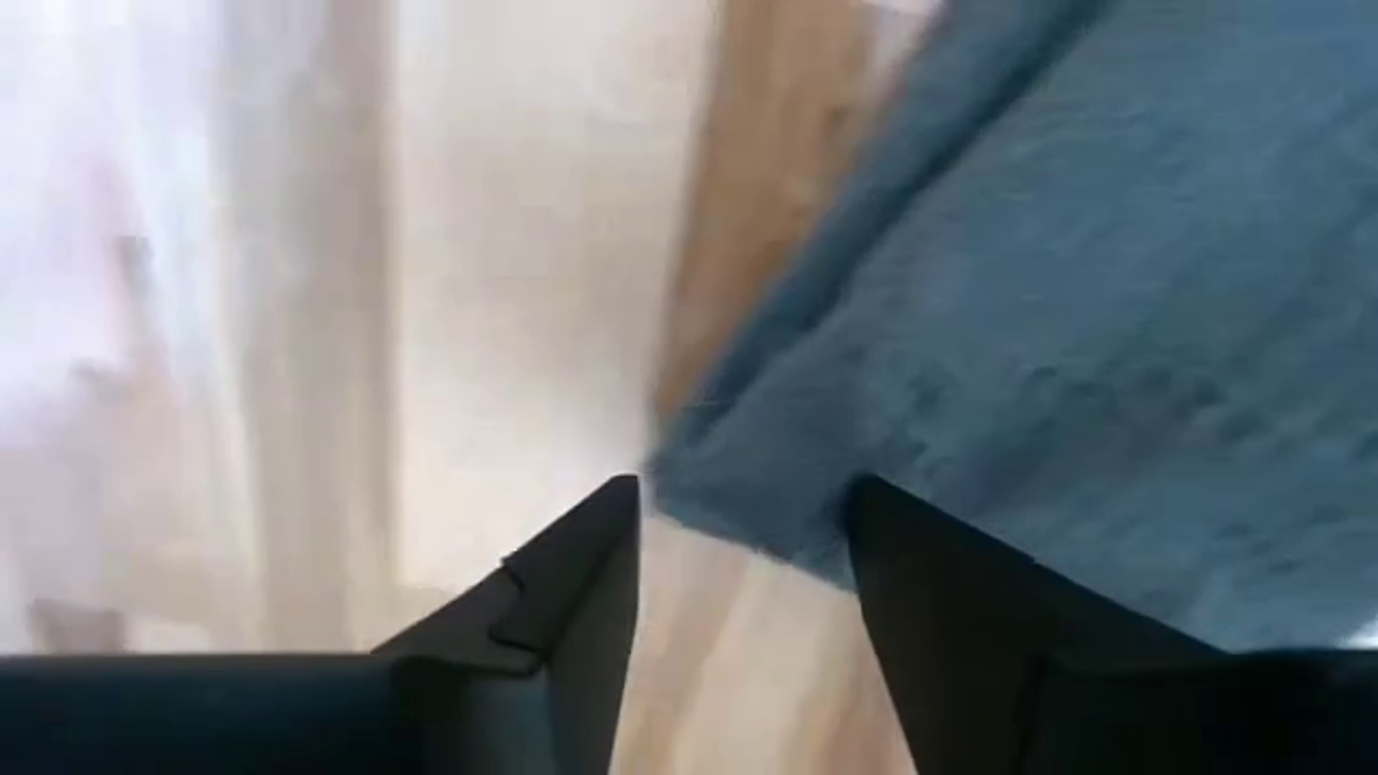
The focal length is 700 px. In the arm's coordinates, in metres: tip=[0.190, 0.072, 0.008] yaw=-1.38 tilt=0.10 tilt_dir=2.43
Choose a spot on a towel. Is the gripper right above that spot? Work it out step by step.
Towel: pixel (713, 474)
Spot straight below the gripper: (752, 468)
Gap right in the picture ≈ -0.007 m
Gap up in the picture ≈ -0.002 m
Picture right, in the arm's axes = (cos(yaw), sin(yaw)) = (cos(-1.38), sin(-1.38)) = (0.190, -0.982)
Picture up, in the arm's axes = (-sin(yaw), cos(yaw)) = (0.982, 0.190)
Move = gap right × picture right + gap up × picture up = -0.007 × (0.190, -0.982) + (-0.002) × (0.982, 0.190) = (-0.003, 0.006) m
Goal = tip + move = (0.190, 0.072) + (-0.003, 0.006) = (0.187, 0.078) m
Length of the move = √((-0.003)² + 0.006²) = 0.007 m
Lined up (within 0.02 m)? 0.007 < 0.02, so yes
